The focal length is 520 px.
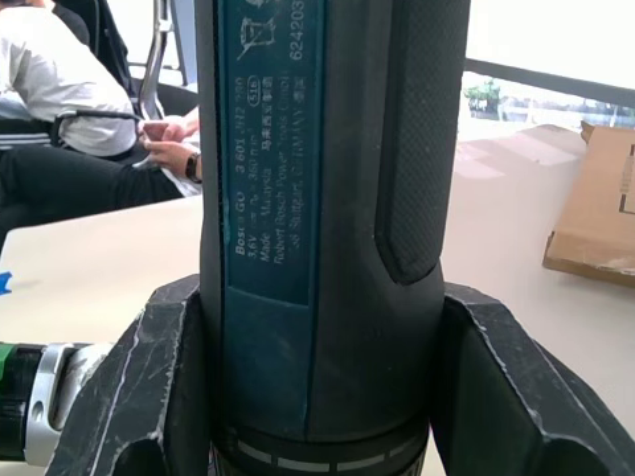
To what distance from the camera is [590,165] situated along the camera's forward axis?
0.636m

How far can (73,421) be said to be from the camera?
58 millimetres

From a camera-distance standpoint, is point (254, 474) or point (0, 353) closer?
point (254, 474)

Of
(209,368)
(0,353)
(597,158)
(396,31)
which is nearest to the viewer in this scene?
(396,31)

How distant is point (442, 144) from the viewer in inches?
2.55

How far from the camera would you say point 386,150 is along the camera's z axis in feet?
0.202

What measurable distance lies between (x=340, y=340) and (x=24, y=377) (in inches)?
8.81

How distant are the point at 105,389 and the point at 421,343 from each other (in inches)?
1.68

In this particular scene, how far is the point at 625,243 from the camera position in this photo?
0.470 m

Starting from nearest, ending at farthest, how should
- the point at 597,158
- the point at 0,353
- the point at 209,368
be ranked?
the point at 209,368
the point at 0,353
the point at 597,158

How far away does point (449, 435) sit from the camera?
79 mm

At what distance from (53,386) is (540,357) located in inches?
9.17

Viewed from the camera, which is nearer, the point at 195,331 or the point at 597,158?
the point at 195,331

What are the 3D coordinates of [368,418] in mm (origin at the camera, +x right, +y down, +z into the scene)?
(7, 25, 74)

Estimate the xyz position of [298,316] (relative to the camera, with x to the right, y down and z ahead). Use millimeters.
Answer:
(-3, 10, 67)

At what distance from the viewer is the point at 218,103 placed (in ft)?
0.210

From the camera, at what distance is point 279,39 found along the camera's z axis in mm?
59

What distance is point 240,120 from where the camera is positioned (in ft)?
0.205

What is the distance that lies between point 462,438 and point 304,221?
0.128 feet

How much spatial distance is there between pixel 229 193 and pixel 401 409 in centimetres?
4.0

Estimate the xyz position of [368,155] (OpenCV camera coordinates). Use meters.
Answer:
(0.006, -0.010, 0.061)

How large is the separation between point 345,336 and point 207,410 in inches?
1.11

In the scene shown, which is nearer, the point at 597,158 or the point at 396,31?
the point at 396,31
